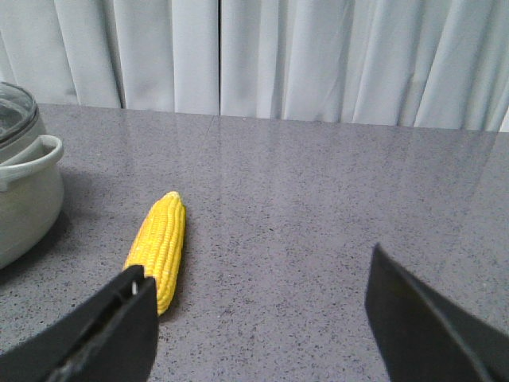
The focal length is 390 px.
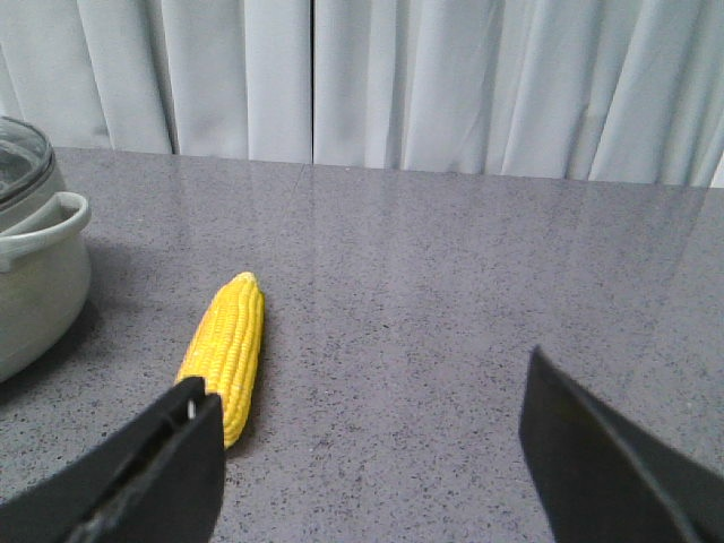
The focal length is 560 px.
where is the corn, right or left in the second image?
left

